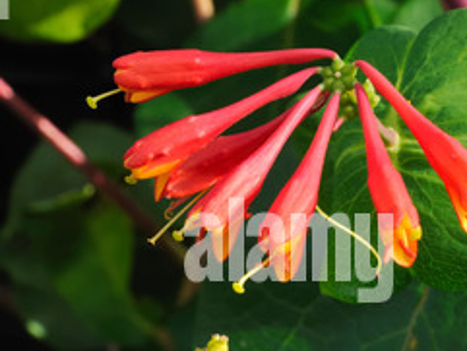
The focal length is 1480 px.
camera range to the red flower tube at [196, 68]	29.6 centimeters
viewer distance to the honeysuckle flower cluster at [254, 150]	29.3 centimeters
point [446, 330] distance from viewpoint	33.7 centimeters
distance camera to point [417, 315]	34.0 centimeters
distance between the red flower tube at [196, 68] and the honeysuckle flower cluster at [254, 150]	2.0 centimeters
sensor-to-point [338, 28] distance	40.2 centimeters
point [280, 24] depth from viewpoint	40.9 centimeters
